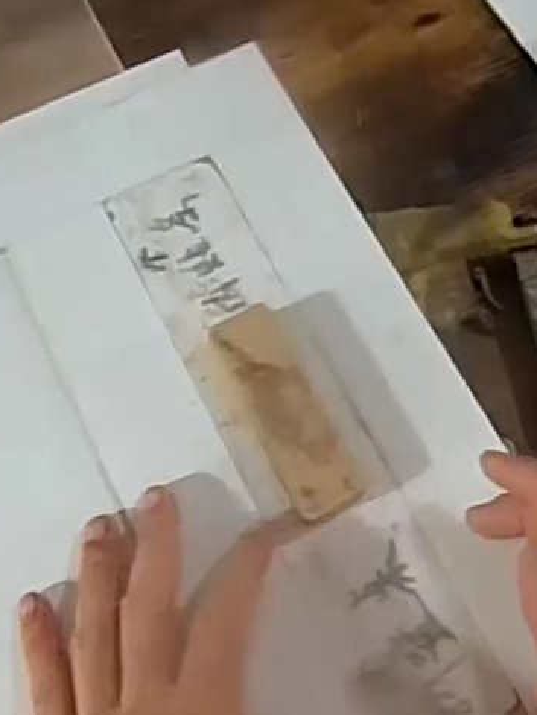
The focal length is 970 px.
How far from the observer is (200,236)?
0.459 meters

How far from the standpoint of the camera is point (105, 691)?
0.372 m

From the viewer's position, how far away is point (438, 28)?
2.174ft

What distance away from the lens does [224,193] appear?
46.8 cm

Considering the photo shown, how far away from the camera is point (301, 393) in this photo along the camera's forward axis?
41.2 centimetres

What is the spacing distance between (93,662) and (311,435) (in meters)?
0.121

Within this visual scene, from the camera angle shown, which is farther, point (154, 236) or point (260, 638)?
point (154, 236)

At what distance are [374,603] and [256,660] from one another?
2.09 inches

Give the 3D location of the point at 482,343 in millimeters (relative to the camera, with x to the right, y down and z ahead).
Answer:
(128, -9, 576)

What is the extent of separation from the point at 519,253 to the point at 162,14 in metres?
0.299

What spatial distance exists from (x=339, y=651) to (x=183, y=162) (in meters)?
0.241

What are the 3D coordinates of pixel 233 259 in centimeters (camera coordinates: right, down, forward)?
(-1.6, -4.6, 45.6)

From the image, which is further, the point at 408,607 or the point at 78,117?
the point at 78,117

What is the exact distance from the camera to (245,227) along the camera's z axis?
0.462 metres

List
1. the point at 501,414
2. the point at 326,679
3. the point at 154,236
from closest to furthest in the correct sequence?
the point at 326,679, the point at 154,236, the point at 501,414

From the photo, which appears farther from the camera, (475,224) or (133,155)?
(475,224)

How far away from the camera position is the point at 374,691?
39.4 centimetres

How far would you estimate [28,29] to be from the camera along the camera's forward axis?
26.09 inches

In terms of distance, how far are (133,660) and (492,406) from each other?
10.97 inches

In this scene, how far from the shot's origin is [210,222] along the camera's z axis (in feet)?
1.515

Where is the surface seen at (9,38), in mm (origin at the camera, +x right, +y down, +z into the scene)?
(-178, -220, 663)

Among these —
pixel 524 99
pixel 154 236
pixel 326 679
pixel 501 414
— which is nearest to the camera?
pixel 326 679
